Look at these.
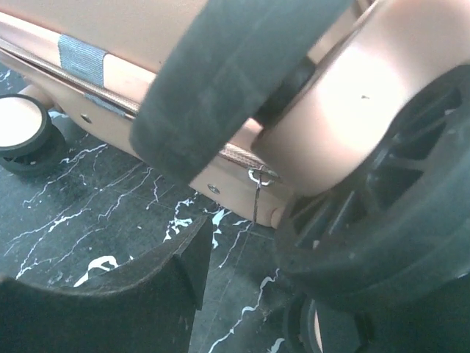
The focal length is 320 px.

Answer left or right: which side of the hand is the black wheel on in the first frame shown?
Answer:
Left.
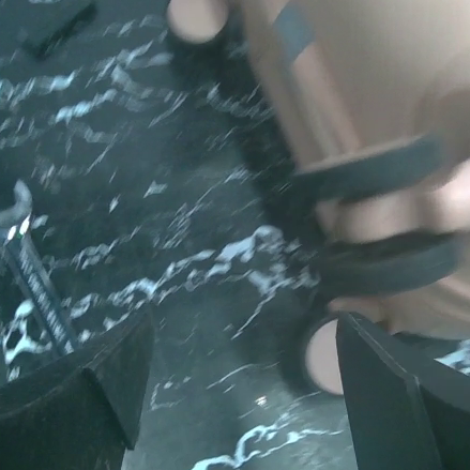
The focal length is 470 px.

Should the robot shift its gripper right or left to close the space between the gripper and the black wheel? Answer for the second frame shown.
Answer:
Right.
